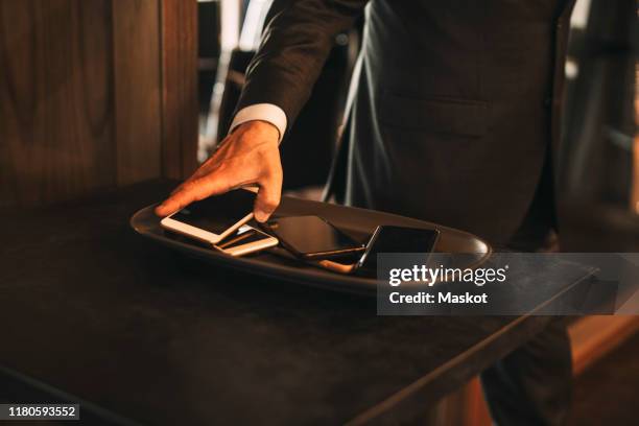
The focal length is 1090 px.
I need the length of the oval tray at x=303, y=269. 1.5 feet
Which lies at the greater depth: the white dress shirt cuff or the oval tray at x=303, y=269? the white dress shirt cuff
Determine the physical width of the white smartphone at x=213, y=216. 0.2 feet
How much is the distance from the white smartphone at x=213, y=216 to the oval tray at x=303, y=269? 0.6 feet
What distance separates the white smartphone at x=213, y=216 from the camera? 4.6 feet
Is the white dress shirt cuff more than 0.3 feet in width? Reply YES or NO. NO
